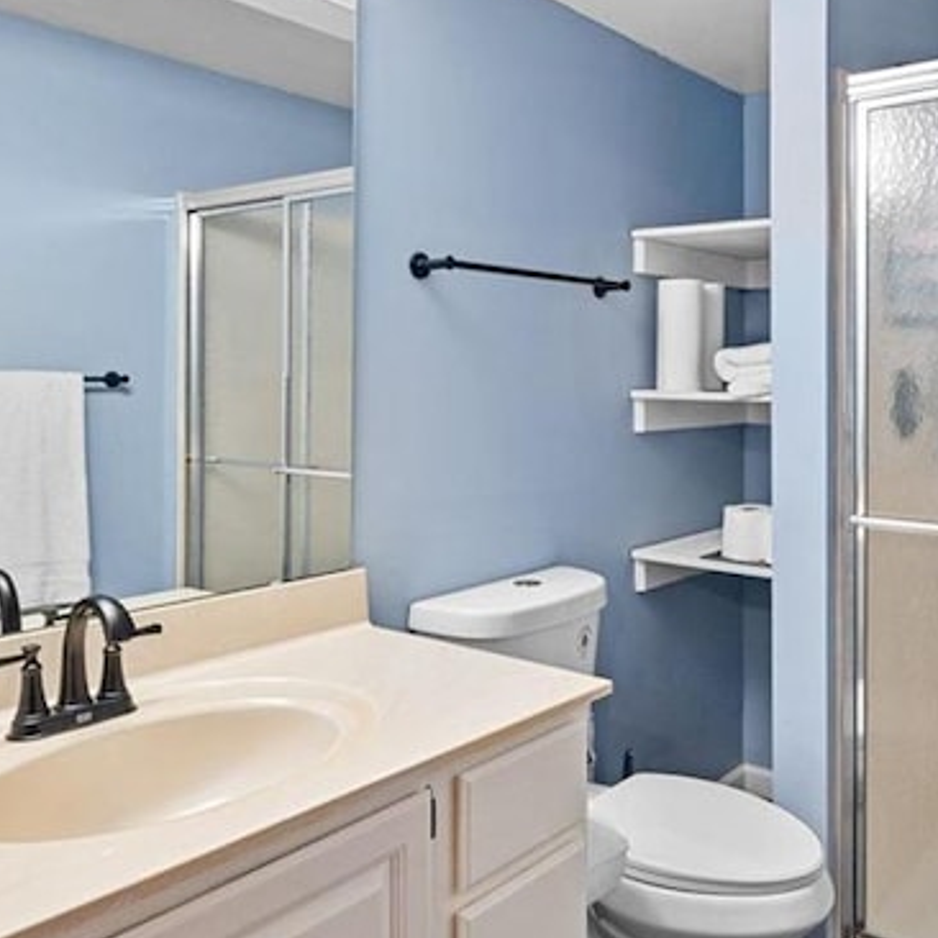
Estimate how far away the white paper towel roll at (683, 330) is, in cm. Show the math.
Opposite edges: (680, 278), (679, 397)
Physical span ~ 30.8 cm
Apparent span = sqrt((680 - 679)**2 + (397 - 278)**2) = 119 px
Focal length ~ 1040 px
Distance = focal length * physical span / apparent span = 1040 * 30.8 / 119 = 269.2 cm
